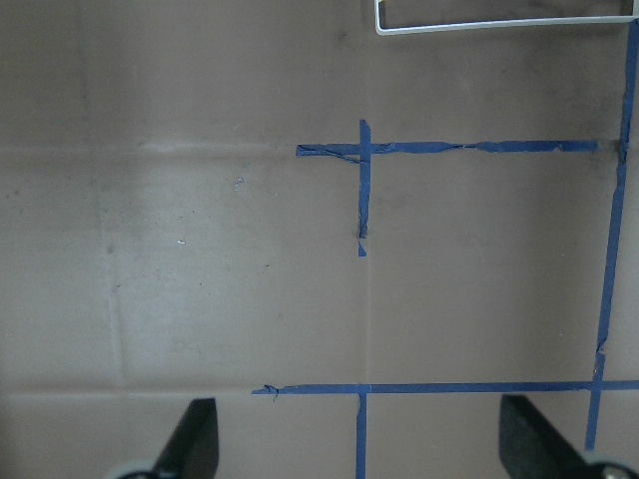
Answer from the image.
* **the spot at pixel 493,64 camera range:** 415 mm
* **the spot at pixel 63,245 depth (from camera):** 448 mm
* **viewer distance to the spot at pixel 175,341:** 468 mm
* **camera-to-spot at pixel 201,243 distance:** 448 mm
* **real distance the spot at pixel 201,243 to the spot at pixel 294,16:** 224 mm
* **the spot at pixel 294,16 range from camera:** 408 mm
* **the spot at pixel 204,317 range from camera:** 463 mm
